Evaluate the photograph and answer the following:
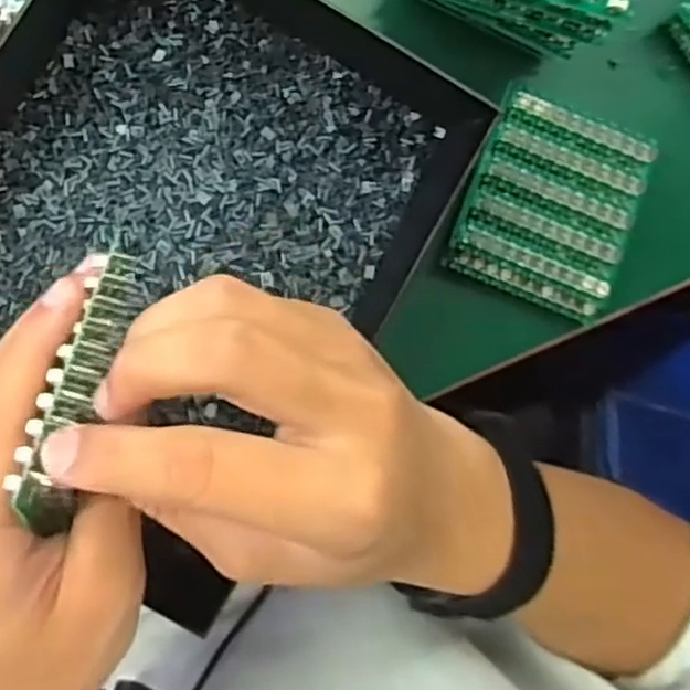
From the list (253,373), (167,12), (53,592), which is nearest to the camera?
(253,373)

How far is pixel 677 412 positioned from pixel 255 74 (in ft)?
1.813

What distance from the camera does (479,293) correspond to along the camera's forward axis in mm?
407

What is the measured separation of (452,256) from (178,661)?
0.272m

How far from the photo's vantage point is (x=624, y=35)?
1.313 ft

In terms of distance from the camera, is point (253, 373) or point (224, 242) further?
point (224, 242)

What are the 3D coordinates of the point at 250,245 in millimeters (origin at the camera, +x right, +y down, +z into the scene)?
(-41, -44, 324)

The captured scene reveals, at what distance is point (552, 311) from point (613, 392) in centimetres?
44.5

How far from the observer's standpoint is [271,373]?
19.2cm

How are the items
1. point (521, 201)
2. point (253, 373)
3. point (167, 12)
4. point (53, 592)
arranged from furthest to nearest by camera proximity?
point (521, 201) → point (167, 12) → point (53, 592) → point (253, 373)

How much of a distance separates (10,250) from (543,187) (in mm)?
255

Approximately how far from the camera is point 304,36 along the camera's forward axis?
0.331 metres

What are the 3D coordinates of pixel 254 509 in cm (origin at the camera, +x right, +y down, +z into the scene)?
(-2.2, 3.7, 19.4)

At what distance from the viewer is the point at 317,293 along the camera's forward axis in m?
0.338

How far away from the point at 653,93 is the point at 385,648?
1.005 ft

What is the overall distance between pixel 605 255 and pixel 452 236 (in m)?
0.076

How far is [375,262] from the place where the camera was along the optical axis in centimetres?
34.7

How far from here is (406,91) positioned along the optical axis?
0.347 metres

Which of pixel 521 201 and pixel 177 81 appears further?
pixel 521 201

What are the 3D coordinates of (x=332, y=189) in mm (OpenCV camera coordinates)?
(-6, -71, 339)

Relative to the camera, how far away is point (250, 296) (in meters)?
0.205

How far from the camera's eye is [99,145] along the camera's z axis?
31.6 centimetres
